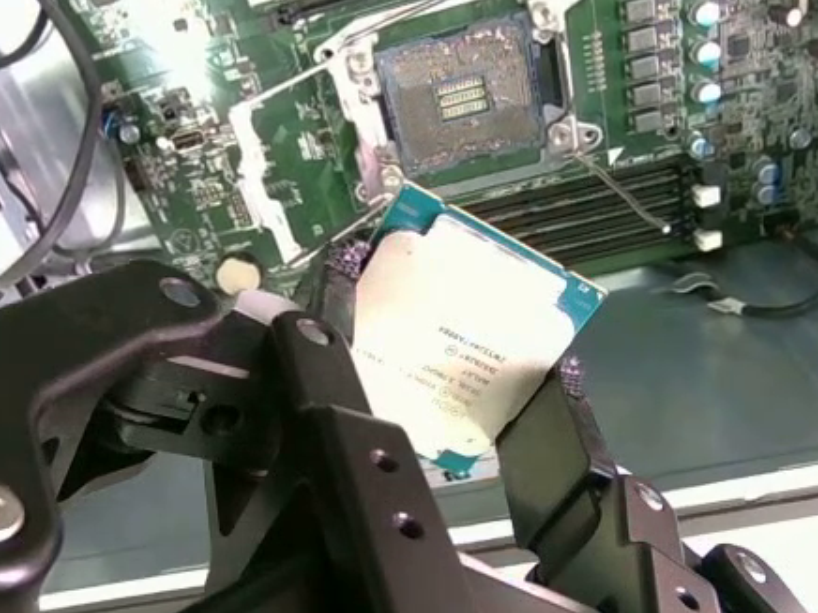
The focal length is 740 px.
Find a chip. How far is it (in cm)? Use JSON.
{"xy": [462, 102], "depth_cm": 29.1}
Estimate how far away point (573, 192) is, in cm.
30.9
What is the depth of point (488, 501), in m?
0.233
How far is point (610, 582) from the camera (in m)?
0.103
